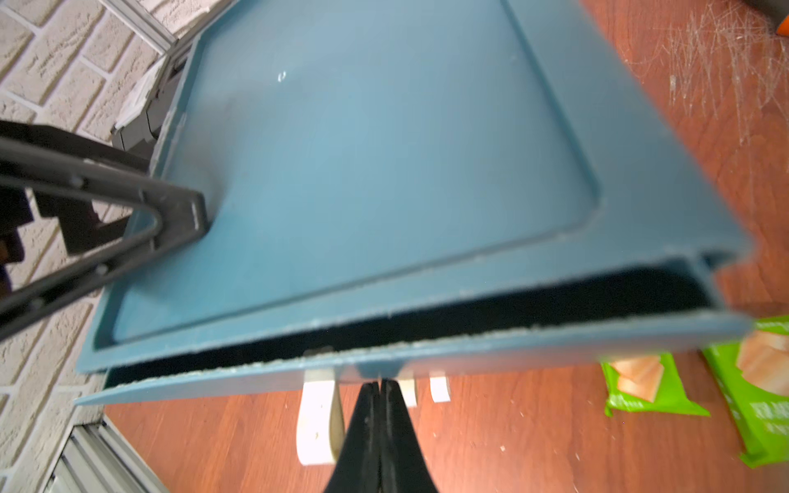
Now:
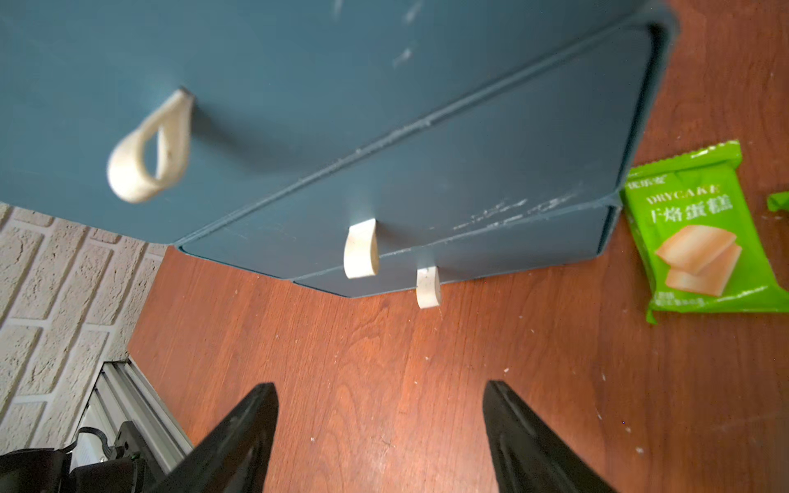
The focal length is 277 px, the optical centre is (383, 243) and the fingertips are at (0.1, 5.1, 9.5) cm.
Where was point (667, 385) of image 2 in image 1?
[622, 465]
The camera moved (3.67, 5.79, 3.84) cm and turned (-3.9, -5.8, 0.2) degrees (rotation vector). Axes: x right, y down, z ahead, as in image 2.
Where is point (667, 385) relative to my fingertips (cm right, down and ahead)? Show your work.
Same point in image 1: (622, 465)
Lens distortion: small, but non-square pixels can throw off triangulation
Estimated depth ≈ 13.2 cm
Right of the camera ≈ 13.6 cm
Down from the camera ≈ 6.3 cm
From the fingertips = (right, down, depth) − fingertips = (13.6, 6.3, 13.2) − (0.1, 5.1, 9.5) = (13.5, 1.2, 3.7) cm
Would closing now pinch that exact spot? no
